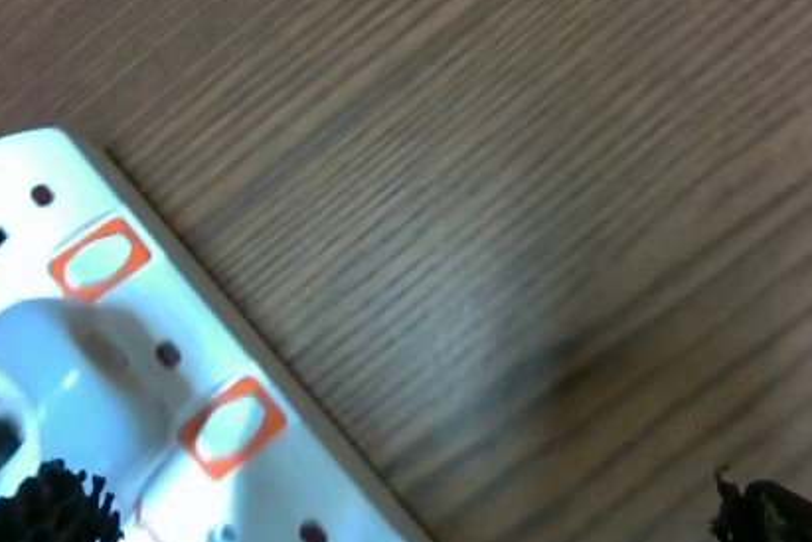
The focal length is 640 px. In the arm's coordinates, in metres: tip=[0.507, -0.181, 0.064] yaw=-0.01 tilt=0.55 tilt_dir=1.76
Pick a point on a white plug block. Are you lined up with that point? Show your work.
White plug block: pixel (36, 388)
Spot straight below the gripper: (461, 442)
Error right in the picture ~ -0.078 m
Error up in the picture ~ 0.015 m
Picture right, in the arm's axes = (cos(yaw), sin(yaw)) = (cos(-0.01), sin(-0.01)) = (1.000, -0.010)
Picture up, in the arm's axes = (-sin(yaw), cos(yaw)) = (0.010, 1.000)
Move = error right * picture right + error up * picture up = -0.078 * (1.000, -0.010) + 0.015 * (0.010, 1.000) = (-0.078, 0.016) m
Target = tip + move = (0.507, -0.181) + (-0.078, 0.016) = (0.429, -0.165) m
Length of the move = sqrt((-0.078)**2 + 0.016**2) = 0.080 m
Lined up (within 0.02 m)? 0.080 >= 0.02, so no
